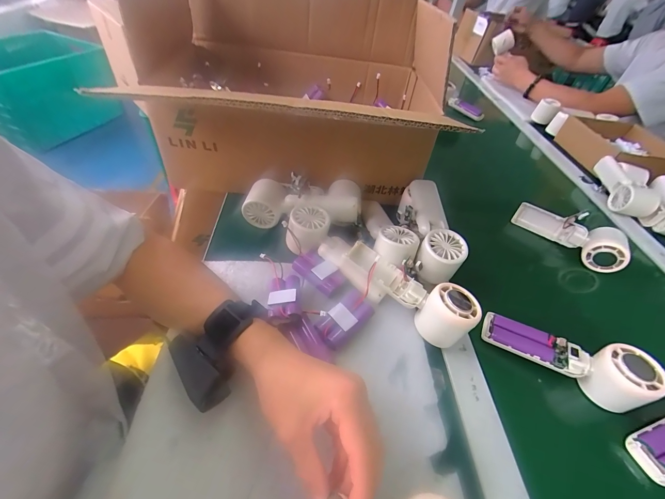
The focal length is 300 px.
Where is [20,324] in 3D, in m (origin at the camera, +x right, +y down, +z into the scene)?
(-0.213, 0.051, 0.204)

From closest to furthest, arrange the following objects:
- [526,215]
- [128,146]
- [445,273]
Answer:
[445,273] < [526,215] < [128,146]

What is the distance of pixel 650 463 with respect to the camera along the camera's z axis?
28.7cm

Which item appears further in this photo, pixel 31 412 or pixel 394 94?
pixel 394 94

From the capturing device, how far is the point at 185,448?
250mm

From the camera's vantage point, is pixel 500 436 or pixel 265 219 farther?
pixel 265 219

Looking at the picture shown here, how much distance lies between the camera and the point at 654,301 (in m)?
0.567

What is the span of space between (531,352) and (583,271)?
254 millimetres

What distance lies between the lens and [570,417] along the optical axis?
0.359 meters

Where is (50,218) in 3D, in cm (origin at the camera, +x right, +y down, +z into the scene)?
(-22.7, -2.5, 24.0)

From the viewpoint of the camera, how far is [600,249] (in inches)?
18.17

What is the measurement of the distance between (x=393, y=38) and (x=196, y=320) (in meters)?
0.578

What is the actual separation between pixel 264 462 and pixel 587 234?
0.562 metres

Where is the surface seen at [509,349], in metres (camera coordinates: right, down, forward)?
(0.208, 0.117, 0.350)

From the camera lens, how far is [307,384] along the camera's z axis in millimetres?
219

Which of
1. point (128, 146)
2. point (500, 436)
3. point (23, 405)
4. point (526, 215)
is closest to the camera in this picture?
point (23, 405)

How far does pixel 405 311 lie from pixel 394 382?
0.290ft

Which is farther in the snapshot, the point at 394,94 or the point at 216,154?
the point at 394,94

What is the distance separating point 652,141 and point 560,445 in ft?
2.756

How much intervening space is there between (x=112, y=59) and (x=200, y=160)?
4.213 feet

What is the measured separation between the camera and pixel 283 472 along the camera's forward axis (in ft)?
0.805

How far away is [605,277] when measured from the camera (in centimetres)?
61.9

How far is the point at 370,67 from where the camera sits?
55.6 cm
